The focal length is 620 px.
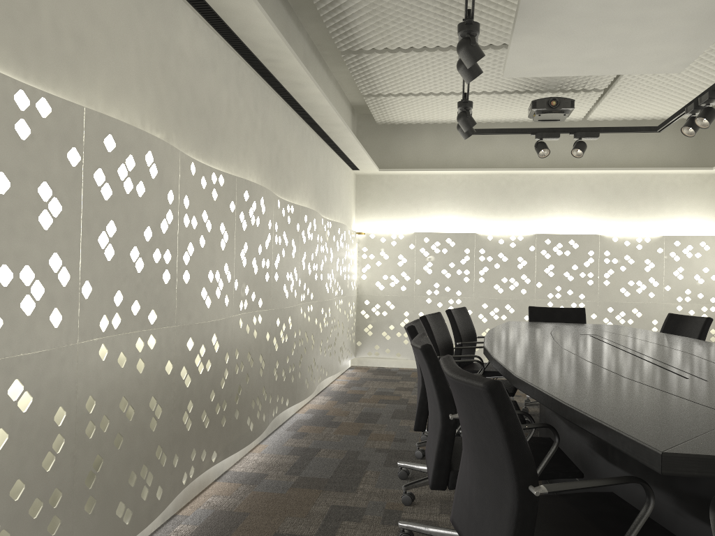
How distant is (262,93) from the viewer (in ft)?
11.3

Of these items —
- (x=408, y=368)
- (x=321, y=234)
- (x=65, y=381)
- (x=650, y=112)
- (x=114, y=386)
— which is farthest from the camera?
(x=408, y=368)

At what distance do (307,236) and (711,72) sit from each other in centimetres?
316

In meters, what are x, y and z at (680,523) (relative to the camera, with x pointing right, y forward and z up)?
(0.82, 1.57, -0.65)

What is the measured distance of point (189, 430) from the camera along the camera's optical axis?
8.01 ft

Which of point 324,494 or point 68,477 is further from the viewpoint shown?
point 324,494

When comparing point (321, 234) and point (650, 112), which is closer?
point (321, 234)

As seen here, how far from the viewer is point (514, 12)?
3.57 m

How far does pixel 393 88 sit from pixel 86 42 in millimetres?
3545

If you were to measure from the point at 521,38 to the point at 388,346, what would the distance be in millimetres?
3850

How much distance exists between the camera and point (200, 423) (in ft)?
8.35

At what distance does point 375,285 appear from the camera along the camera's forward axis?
6358 mm

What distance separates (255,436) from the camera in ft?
10.4

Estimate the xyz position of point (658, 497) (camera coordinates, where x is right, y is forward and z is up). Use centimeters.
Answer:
(81, 167, -62)

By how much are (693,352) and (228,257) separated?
2108 mm

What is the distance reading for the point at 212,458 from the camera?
2.82 m

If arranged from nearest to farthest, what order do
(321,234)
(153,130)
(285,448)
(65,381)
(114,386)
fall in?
1. (65,381)
2. (114,386)
3. (153,130)
4. (285,448)
5. (321,234)

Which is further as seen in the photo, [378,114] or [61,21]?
[378,114]

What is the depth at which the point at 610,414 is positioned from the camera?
1.42 m

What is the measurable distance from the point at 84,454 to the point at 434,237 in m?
4.86

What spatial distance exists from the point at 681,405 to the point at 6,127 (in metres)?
1.75

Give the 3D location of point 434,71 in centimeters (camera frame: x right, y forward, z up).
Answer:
(57, 461, 146)

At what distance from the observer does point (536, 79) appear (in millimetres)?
4751
